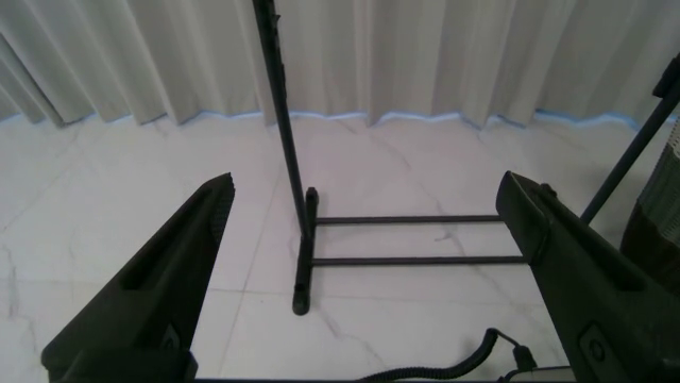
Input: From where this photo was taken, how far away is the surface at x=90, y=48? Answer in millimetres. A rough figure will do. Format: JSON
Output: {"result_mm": 1245}
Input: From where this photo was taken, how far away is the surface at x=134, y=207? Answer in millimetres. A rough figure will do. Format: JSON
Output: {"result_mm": 1083}
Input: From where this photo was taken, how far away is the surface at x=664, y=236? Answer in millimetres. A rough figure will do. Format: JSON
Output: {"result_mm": 693}
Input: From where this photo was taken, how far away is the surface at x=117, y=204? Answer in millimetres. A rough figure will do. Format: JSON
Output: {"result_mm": 1096}
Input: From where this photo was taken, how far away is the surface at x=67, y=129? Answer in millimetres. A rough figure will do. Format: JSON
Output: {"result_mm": 1404}
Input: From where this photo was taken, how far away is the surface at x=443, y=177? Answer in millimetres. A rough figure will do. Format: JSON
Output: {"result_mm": 1143}
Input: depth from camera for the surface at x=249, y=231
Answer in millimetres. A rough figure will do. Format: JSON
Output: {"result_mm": 1003}
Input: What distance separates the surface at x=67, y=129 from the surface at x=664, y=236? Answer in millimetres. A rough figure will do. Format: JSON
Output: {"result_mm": 1945}
